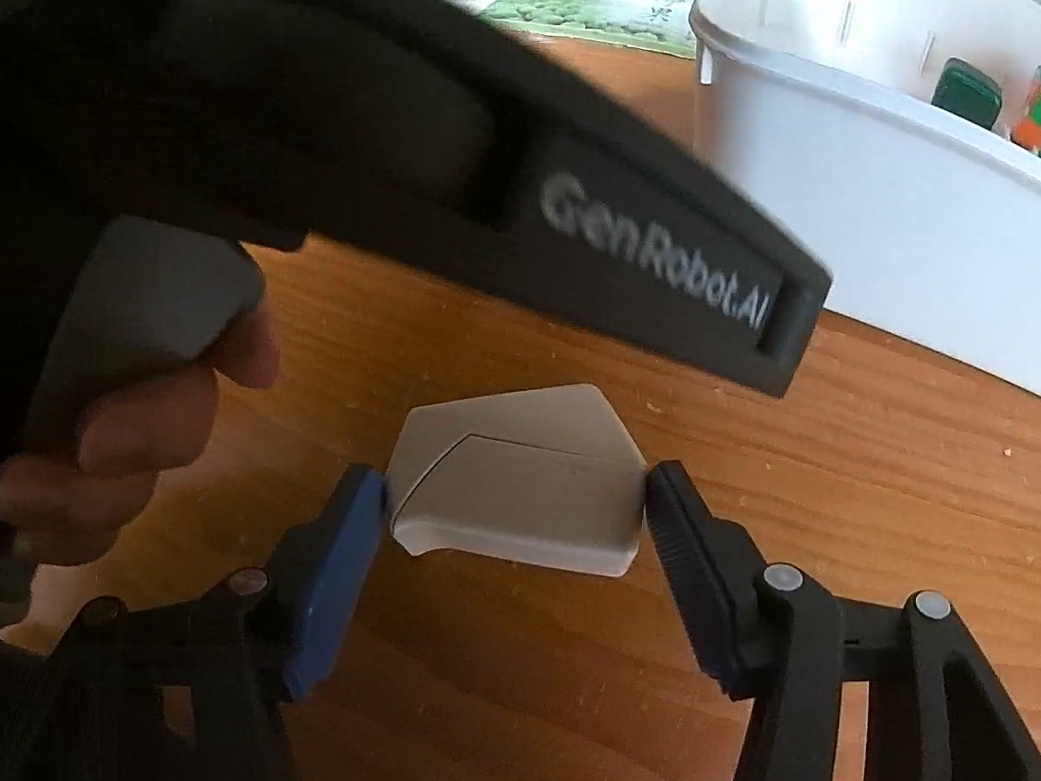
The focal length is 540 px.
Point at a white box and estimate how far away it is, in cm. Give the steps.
Position in the image: (519, 485)
Endpoints: (507, 560), (526, 390)
Size in pixels = √((526 - 507)² + (560 - 390)²) = 171 px
Physical size ≈ 3.9 cm
Distance = focal length · physical size / size in pixels = 540 · 3.9 / 171 = 12.3 cm
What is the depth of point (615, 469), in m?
0.113
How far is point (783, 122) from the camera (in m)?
0.111
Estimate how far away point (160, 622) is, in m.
0.061
